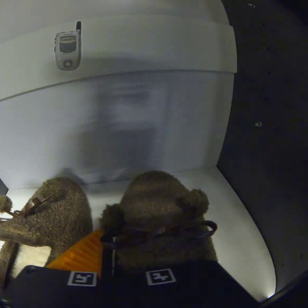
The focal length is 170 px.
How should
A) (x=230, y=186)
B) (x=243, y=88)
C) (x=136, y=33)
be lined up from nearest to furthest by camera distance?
(x=136, y=33), (x=243, y=88), (x=230, y=186)

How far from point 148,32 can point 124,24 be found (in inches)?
0.93

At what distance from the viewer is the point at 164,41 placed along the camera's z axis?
136mm

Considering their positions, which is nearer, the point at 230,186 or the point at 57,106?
the point at 57,106

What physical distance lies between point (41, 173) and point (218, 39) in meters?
0.299

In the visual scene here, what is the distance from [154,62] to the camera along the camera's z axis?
0.487 ft

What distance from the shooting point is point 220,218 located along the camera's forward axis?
17.8 cm

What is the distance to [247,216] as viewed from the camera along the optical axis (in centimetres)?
17.7

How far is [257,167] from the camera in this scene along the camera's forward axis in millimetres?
169

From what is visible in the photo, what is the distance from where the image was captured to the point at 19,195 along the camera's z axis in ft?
0.662

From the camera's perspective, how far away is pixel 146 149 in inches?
8.39

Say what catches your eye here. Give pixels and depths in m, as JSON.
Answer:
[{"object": "white shelf", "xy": [146, 44], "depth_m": 0.135}, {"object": "white floor", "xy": [236, 237], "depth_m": 0.153}, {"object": "small flip phone", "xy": [68, 50], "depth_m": 0.120}]

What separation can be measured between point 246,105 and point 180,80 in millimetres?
80

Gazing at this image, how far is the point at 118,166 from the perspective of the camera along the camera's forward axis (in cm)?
22.2

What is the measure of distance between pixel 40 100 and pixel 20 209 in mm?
179

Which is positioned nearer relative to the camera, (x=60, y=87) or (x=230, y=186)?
(x=60, y=87)

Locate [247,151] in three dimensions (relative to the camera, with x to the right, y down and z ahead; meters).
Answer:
(0.111, -0.003, 0.183)

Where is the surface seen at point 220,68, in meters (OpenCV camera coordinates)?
(0.080, -0.107, 0.161)
